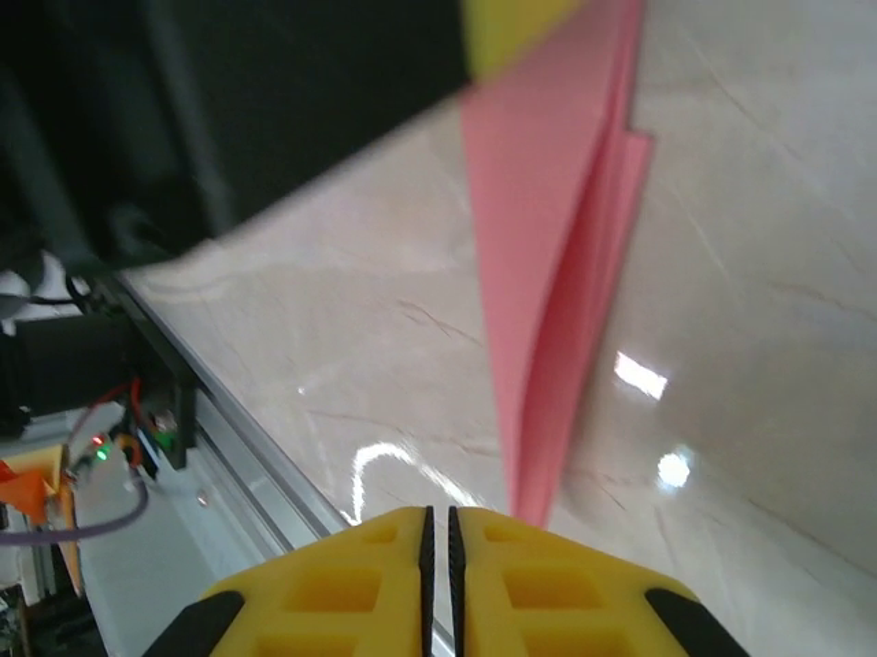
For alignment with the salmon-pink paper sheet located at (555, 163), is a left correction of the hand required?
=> nope
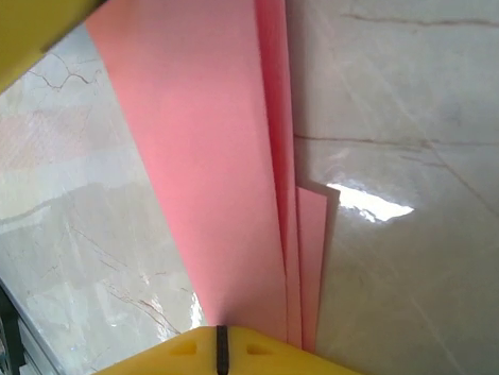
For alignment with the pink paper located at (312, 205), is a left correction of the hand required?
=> nope
